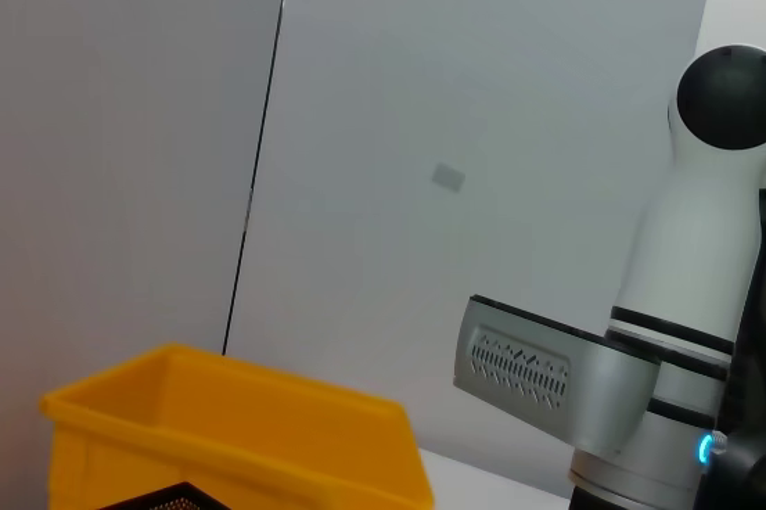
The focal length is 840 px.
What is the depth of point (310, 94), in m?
0.84
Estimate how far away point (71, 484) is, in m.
0.49
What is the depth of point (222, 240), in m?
0.83
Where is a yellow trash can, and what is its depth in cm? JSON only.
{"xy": [263, 440], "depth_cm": 59.6}
